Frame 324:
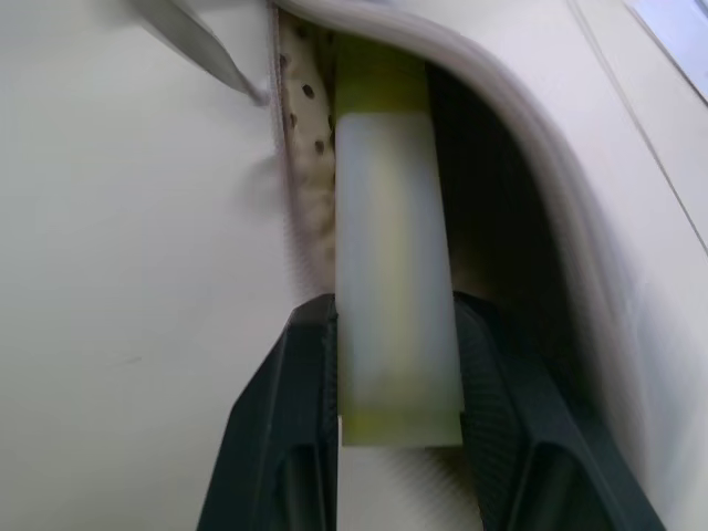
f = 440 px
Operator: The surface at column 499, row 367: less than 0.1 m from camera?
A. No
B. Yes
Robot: B
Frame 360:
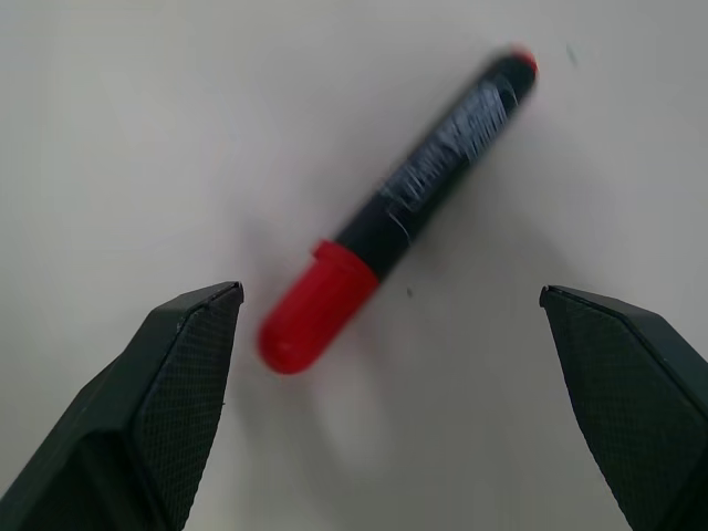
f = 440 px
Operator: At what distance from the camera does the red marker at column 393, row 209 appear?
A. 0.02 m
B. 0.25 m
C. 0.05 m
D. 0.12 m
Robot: D
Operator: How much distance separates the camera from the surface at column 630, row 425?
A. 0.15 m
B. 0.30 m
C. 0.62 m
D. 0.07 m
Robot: D
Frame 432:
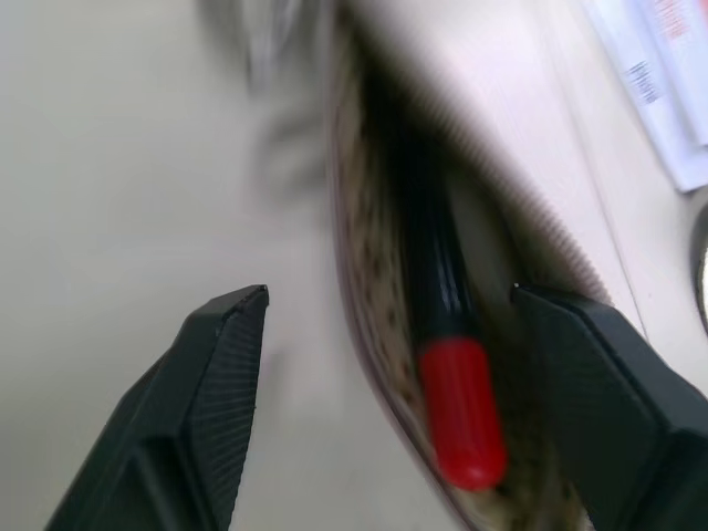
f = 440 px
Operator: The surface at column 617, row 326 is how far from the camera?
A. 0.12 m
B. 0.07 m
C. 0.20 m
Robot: B
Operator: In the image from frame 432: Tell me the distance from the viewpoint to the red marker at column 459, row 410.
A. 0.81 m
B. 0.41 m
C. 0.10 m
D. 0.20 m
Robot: C
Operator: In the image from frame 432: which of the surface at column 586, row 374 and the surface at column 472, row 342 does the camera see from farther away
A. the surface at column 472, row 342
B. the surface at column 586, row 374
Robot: A
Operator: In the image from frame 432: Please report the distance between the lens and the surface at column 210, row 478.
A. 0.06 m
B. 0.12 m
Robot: A
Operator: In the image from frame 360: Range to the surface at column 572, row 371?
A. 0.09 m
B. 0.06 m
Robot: A
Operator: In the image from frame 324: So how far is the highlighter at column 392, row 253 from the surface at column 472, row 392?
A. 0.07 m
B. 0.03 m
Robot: B
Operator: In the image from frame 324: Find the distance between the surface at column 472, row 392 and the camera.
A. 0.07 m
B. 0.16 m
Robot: A
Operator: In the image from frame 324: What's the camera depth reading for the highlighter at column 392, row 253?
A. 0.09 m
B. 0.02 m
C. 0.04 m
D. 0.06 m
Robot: A
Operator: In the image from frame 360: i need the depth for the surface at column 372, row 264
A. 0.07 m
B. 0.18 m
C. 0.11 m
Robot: C
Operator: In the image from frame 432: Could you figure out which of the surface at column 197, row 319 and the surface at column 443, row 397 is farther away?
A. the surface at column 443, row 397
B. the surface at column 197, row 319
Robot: A
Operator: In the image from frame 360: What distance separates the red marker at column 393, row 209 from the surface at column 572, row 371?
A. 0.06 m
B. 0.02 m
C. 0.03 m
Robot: A
